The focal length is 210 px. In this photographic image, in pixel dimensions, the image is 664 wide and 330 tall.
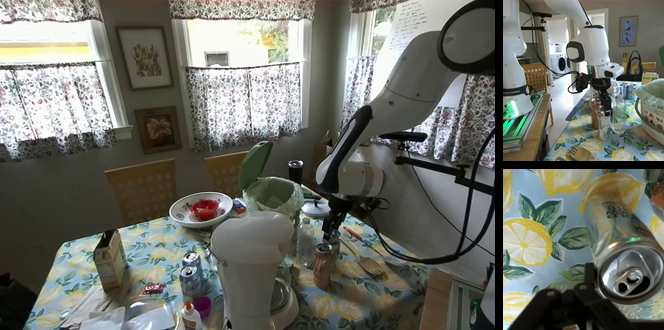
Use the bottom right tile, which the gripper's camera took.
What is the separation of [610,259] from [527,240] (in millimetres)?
184

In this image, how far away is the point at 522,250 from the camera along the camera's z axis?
30.4 centimetres

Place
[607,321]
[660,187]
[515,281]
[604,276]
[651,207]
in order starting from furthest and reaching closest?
[515,281], [651,207], [660,187], [604,276], [607,321]

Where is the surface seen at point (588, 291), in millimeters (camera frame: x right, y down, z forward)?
(3, 24, 118)

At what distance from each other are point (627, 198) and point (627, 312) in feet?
0.691

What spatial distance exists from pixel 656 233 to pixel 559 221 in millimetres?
143

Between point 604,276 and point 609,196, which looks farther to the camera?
point 609,196

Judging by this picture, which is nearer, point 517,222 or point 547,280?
point 517,222

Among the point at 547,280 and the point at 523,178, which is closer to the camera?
the point at 523,178

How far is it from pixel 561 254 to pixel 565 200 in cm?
8.2

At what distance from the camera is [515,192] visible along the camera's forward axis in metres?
0.264

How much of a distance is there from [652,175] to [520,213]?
179 mm

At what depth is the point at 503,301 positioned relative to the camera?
349 millimetres

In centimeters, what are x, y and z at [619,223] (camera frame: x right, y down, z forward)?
(3.0, -2.2, 16.9)

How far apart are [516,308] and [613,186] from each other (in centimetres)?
25.5

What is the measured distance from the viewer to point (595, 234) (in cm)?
19.3

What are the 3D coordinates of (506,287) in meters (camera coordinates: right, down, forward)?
(-0.123, 0.061, 0.336)

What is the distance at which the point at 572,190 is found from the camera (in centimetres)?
26.6

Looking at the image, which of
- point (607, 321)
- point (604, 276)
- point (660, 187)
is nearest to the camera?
point (607, 321)

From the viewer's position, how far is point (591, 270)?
0.481ft

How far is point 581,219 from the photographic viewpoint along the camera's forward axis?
28.5 cm

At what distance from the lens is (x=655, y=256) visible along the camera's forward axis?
0.474 feet

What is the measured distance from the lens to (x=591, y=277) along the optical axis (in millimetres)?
137
